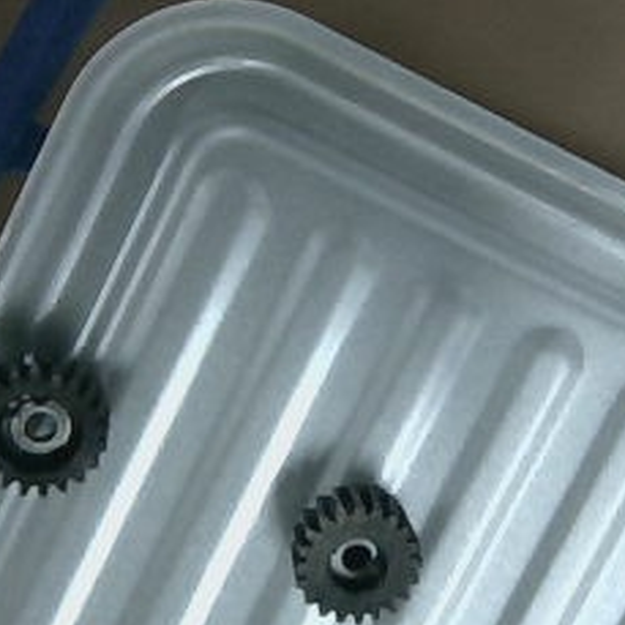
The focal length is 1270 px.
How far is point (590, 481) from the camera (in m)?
0.22
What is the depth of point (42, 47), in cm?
20.5
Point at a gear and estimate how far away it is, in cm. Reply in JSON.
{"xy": [356, 547], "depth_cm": 21.3}
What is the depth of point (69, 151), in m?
0.20
